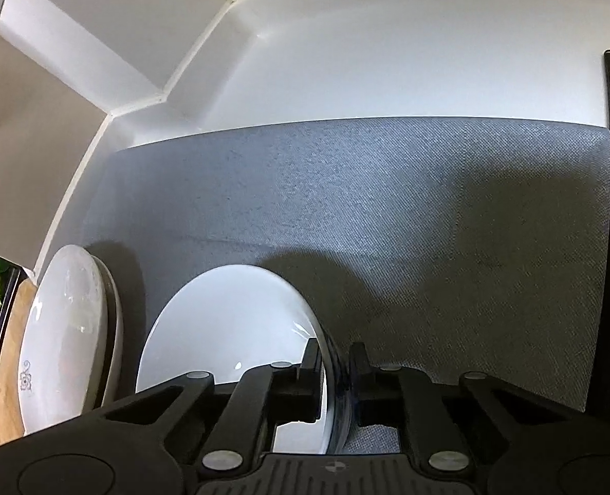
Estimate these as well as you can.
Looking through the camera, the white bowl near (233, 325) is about 182 mm away.
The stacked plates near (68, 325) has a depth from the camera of 344 mm.
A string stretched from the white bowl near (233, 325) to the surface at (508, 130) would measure 174 mm.
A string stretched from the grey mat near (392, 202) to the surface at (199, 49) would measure 283 mm.
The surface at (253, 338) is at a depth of 180 mm.
